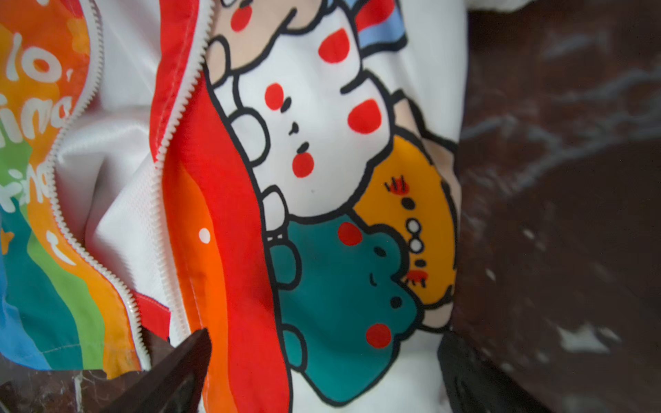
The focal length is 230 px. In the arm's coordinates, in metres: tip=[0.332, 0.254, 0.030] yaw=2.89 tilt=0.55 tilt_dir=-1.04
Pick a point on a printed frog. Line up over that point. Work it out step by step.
Printed frog: at (340, 304)
Spot straight below the gripper: (330, 325)
Error right in the picture ≈ 0.005 m
Error up in the picture ≈ 0.010 m
Picture right, in the arm's axes = (cos(yaw), sin(yaw)) = (cos(2.89), sin(2.89)) = (-0.969, 0.249)
Picture up, in the arm's axes = (-sin(yaw), cos(yaw)) = (-0.249, -0.969)
Move = error right · picture right + error up · picture up = 0.005 · (-0.969, 0.249) + 0.010 · (-0.249, -0.969) = (-0.007, -0.008) m
New position = tip + move = (0.332, 0.254) + (-0.007, -0.008) = (0.325, 0.246) m
Distance to move = √((-0.007)² + (-0.008)²) = 0.011 m
Lined up before moving (within 0.02 m)? 0.011 < 0.02, so yes
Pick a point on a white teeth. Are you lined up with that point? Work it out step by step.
White teeth: at (175, 118)
Spot straight below the gripper: (330, 325)
Error right in the picture ≈ -0.089 m
Error up in the picture ≈ 0.094 m
Picture right, in the arm's axes = (cos(yaw), sin(yaw)) = (cos(2.89), sin(2.89)) = (-0.969, 0.249)
Picture up, in the arm's axes = (-sin(yaw), cos(yaw)) = (-0.249, -0.969)
Move = error right · picture right + error up · picture up = -0.089 · (-0.969, 0.249) + 0.094 · (-0.249, -0.969) = (0.063, -0.113) m
New position = tip + move = (0.332, 0.254) + (0.063, -0.113) = (0.395, 0.141) m
Distance to move = √(0.063² + (-0.113)²) = 0.129 m
Lined up (within 0.02 m)? 0.129 ≥ 0.02, so no
